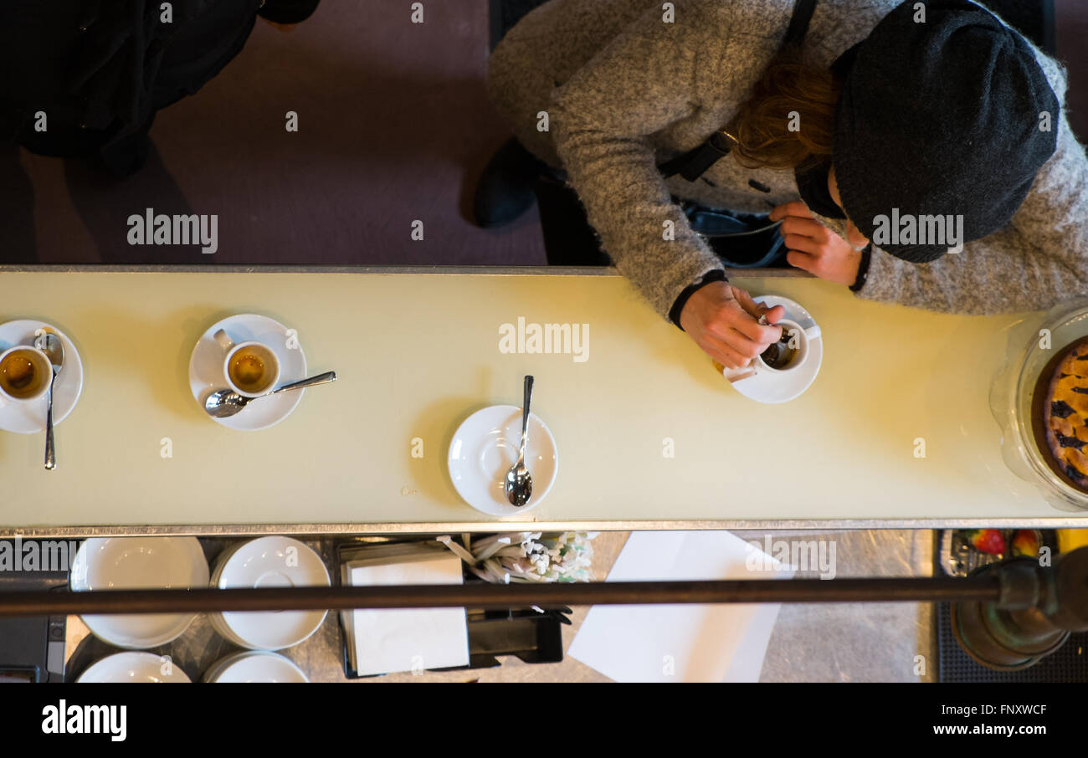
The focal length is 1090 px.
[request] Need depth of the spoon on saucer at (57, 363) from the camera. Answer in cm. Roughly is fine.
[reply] Roughly 108 centimeters.
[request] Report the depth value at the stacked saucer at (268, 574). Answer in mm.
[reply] Roughly 1240 millimeters.
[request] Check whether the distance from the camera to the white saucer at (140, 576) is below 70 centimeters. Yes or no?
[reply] no
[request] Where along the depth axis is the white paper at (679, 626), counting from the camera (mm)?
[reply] Depth: 1411 millimeters.
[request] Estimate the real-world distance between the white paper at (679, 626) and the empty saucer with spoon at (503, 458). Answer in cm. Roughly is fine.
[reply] They're about 43 centimeters apart.
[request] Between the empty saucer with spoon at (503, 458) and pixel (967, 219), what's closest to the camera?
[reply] Pixel (967, 219) is nearer the lens.
